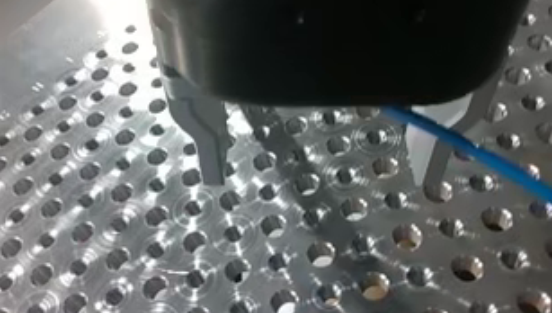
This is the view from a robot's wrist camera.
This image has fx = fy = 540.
Find the distance between the surface at (445,216) and the camera.
~17.7 centimeters
ok so the surface at (527,245) and the surface at (83,13), which one is further away from the camera in this shot
the surface at (83,13)
I need the actual distance from the surface at (527,245) to the surface at (115,8), not the on-screen one.
~22.3 centimeters
Work out how far the surface at (360,292) is from the camera's viewpoint.
~16.8 centimeters
I want to know how far the surface at (115,8) is from the camera.
~28.4 centimeters
how far away is the surface at (245,283) from the camera in this shot
~17.8 centimeters
Along the viewing direction, how far away is the surface at (8,60)?
~27.6 centimeters
